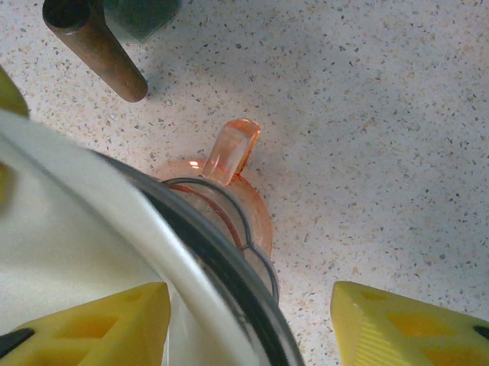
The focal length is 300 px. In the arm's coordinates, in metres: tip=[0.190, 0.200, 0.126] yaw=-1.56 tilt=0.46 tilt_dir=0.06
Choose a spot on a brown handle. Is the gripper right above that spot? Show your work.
Brown handle: pixel (77, 20)
Spot straight below the gripper: (253, 236)
Gap right in the picture ≈ -0.069 m
Gap up in the picture ≈ 0.100 m
Picture right, in the arm's axes = (cos(yaw), sin(yaw)) = (cos(-1.56), sin(-1.56)) = (0.011, -1.000)
Picture up, in the arm's axes = (-sin(yaw), cos(yaw)) = (1.000, 0.011)
Move = gap right × picture right + gap up × picture up = -0.069 × (0.011, -1.000) + 0.100 × (1.000, 0.011) = (0.099, 0.070) m
New position = tip + move = (0.190, 0.200) + (0.099, 0.070) = (0.289, 0.270) m
Distance to move = √(0.099² + 0.070²) = 0.121 m
Lined up (within 0.02 m)? 0.121 ≥ 0.02, so no
